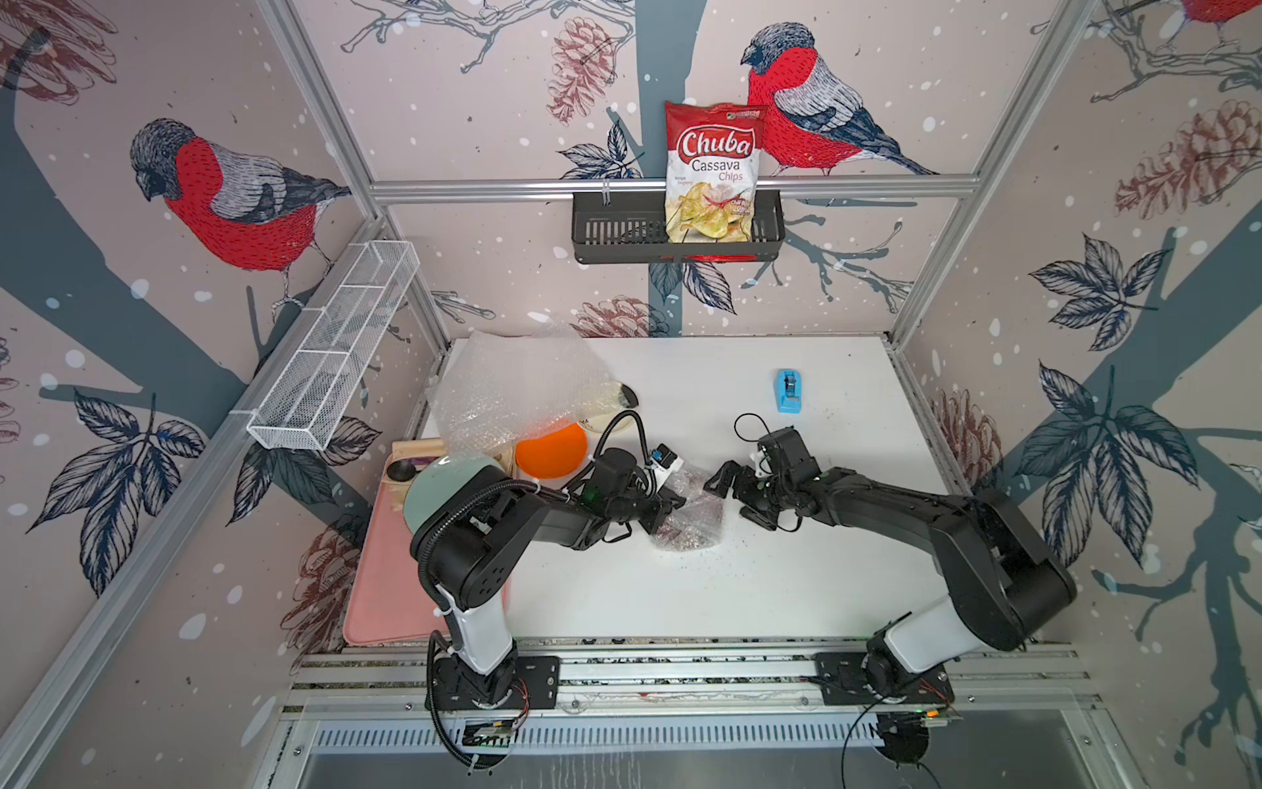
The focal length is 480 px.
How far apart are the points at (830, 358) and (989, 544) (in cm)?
72.2
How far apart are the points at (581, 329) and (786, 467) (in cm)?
69.3
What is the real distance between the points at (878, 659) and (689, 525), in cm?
33.4
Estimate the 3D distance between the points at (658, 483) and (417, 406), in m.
0.686
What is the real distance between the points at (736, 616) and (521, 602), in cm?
37.4
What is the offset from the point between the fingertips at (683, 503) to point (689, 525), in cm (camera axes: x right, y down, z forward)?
0.6, 2.5, -5.8
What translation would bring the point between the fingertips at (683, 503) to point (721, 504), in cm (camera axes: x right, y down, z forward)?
7.3, 0.5, 1.1
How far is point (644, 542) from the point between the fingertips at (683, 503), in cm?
10.3
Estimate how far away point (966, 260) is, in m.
1.015
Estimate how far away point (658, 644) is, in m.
0.812
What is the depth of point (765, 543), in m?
0.892
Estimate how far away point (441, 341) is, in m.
1.236
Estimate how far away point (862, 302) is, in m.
1.201
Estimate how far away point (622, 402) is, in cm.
109.4
